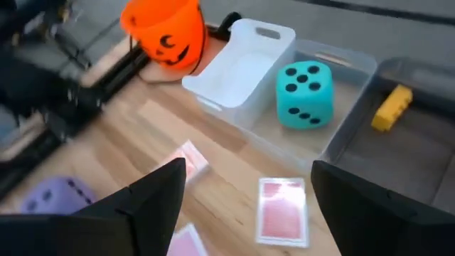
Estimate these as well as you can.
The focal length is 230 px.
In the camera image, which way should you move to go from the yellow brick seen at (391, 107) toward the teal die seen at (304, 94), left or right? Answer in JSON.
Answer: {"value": "left"}
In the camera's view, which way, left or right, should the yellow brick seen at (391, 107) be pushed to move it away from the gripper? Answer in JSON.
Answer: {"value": "right"}
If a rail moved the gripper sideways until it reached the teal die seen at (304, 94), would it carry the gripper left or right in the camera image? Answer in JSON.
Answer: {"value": "right"}
